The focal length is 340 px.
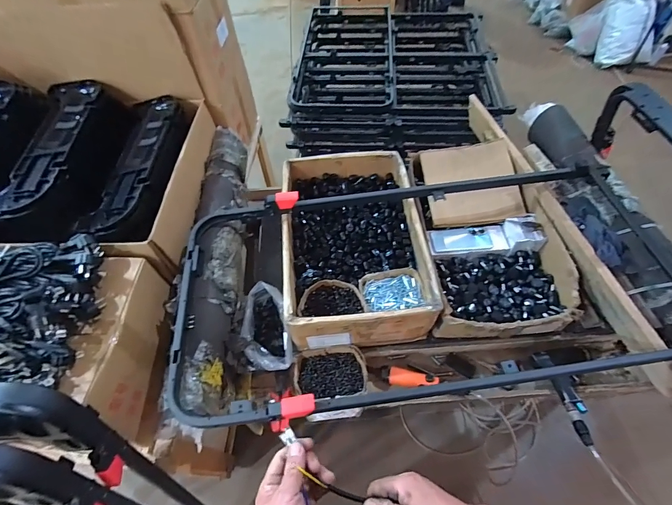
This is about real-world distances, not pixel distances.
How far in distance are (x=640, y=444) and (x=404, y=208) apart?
1281 millimetres

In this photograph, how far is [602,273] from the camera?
0.773 metres

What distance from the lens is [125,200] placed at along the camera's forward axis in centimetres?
81.2

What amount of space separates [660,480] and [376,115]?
1.851 m

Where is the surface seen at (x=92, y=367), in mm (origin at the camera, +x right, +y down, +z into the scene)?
(-439, 208, 619)

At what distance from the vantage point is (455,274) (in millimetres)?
914

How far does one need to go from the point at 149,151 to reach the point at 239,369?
605 millimetres

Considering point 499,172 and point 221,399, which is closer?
point 221,399

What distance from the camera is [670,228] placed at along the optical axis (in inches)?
35.00

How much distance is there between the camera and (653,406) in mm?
1199

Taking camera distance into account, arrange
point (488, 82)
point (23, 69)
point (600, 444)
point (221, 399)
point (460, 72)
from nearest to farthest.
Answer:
point (221, 399) < point (23, 69) < point (600, 444) < point (488, 82) < point (460, 72)

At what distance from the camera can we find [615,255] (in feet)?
2.608

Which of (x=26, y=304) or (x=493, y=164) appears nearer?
(x=26, y=304)

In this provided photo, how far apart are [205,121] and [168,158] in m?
0.233

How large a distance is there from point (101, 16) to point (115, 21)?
0.030m

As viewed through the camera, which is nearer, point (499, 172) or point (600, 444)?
point (499, 172)

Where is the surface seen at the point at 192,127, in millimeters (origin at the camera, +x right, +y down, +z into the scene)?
(-400, -350, 959)

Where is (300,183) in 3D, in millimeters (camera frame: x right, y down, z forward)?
(-110, -210, 1049)

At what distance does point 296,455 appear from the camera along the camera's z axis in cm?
46.8

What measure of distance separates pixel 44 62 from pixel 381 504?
131.4 cm

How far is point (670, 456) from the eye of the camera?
1.192 meters

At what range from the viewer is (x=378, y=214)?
99.9 cm

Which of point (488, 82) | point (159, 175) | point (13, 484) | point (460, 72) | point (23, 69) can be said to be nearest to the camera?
point (13, 484)
